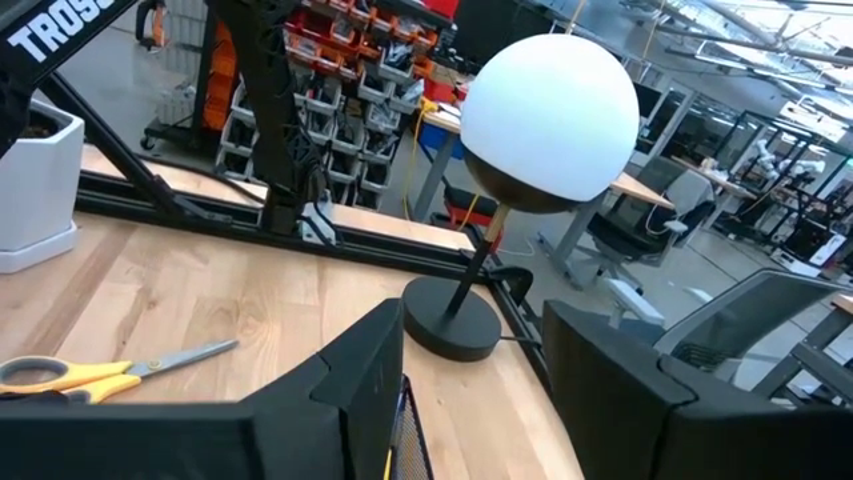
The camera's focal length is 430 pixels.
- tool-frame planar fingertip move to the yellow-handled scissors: 0.294 m left, 0.176 m down
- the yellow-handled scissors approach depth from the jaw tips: 0.192 m
